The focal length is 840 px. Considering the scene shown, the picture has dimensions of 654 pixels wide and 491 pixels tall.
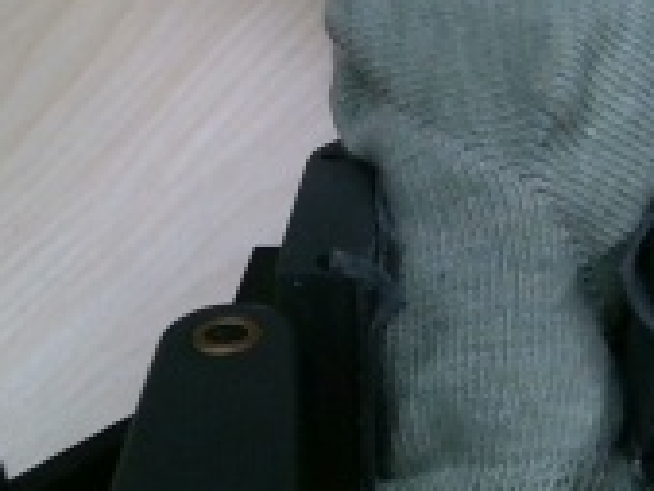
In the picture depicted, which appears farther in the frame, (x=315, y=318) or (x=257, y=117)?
(x=257, y=117)

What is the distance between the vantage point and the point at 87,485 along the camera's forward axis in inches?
2.93

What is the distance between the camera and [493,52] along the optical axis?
9.0cm

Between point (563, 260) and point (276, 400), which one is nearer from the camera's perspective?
point (276, 400)

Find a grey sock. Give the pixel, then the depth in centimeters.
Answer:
[539,86], 8.8 centimeters

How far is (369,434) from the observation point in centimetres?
8.6

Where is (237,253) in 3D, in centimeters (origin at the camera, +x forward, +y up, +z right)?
(28.2, -0.2, -2.8)

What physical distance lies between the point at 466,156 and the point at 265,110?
0.214 metres

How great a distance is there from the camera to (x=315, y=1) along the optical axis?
1.018ft

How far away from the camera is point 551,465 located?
0.081 meters

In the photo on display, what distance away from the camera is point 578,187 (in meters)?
0.088

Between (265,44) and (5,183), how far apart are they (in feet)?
0.331

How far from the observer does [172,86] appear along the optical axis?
0.303 meters

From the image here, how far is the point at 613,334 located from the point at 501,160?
2.3 centimetres

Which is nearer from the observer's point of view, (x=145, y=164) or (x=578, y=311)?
(x=578, y=311)

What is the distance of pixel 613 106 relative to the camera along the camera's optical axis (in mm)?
87

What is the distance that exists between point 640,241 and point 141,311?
0.211 metres

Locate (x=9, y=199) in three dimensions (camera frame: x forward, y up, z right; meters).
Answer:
(0.294, 0.016, -0.106)
